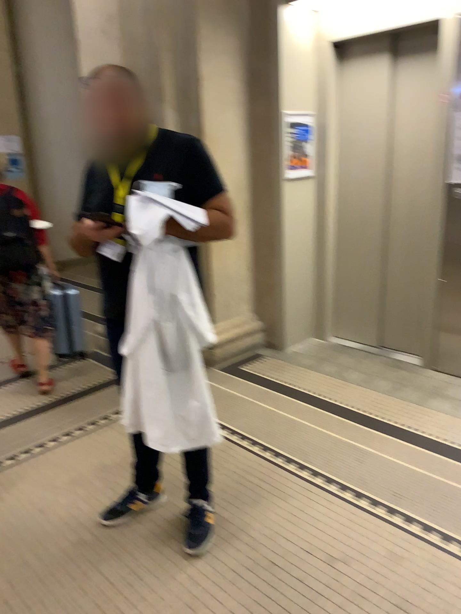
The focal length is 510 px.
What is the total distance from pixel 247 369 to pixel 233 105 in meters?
1.86

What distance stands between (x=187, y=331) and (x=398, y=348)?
8.35ft

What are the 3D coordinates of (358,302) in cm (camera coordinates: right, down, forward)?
(99, -2, 402)

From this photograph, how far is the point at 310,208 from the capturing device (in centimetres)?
386

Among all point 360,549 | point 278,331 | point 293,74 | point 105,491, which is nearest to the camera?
point 360,549

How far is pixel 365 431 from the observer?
2.81 metres

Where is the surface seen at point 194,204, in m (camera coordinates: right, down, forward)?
(-0.13, -0.35, 1.78)

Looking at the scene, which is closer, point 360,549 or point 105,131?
point 105,131

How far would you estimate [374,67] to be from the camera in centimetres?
348

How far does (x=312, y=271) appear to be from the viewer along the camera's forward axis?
400 centimetres

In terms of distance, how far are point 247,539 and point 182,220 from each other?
130 cm

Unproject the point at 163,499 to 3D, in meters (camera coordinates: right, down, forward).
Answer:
(-0.30, 0.86, 2.28)

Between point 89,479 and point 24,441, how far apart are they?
0.60m

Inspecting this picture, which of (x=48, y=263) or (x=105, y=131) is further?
(x=48, y=263)

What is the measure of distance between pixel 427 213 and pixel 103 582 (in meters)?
2.91

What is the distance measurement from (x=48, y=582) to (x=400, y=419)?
6.43ft

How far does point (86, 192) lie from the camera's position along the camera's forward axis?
1.89 meters

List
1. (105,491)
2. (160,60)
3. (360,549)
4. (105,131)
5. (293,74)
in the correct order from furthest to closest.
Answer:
1. (293,74)
2. (160,60)
3. (105,491)
4. (360,549)
5. (105,131)

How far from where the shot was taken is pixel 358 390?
328cm

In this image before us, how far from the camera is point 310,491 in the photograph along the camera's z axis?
2330 mm

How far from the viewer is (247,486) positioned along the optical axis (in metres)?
2.38

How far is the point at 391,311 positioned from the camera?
3832 millimetres

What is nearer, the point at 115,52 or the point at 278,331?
the point at 115,52
